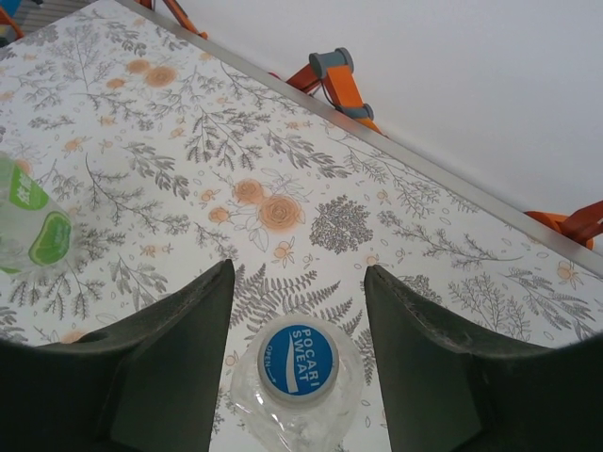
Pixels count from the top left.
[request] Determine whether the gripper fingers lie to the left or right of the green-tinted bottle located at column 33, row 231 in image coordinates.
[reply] right
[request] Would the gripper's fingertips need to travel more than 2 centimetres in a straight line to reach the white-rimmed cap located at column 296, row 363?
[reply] yes
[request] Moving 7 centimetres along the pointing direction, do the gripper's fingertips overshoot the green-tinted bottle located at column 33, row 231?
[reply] no
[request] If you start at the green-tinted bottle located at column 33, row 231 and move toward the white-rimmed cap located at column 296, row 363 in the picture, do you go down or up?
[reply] down
